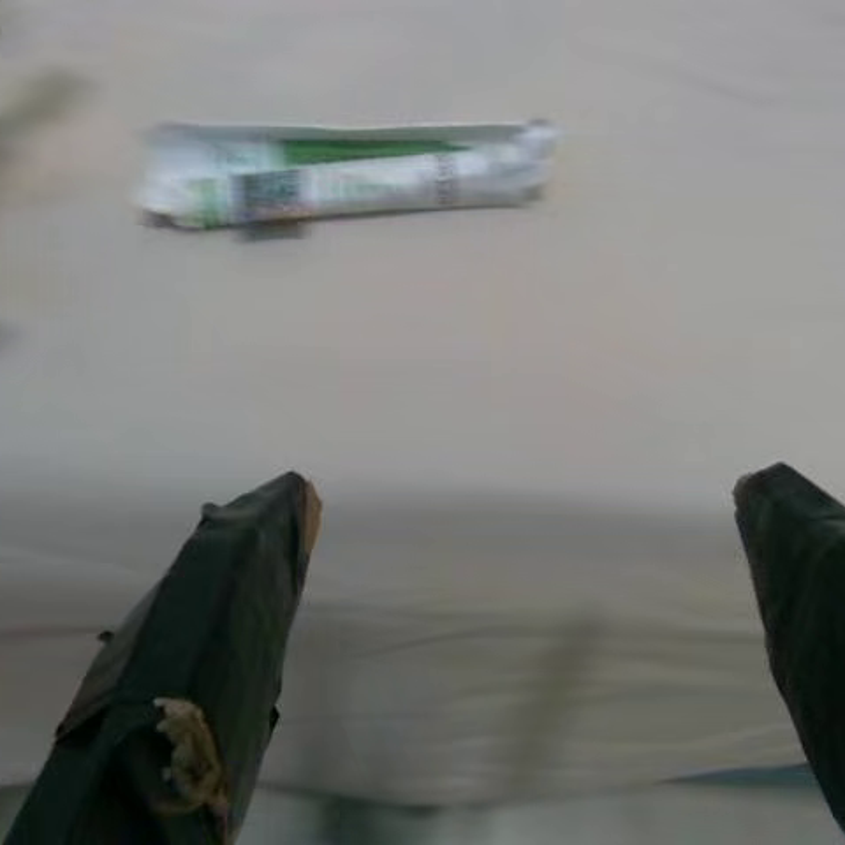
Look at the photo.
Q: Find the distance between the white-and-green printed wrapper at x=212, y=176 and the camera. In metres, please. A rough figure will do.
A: 0.25 metres.
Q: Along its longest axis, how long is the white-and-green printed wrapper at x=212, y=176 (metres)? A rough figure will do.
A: 0.14 metres.
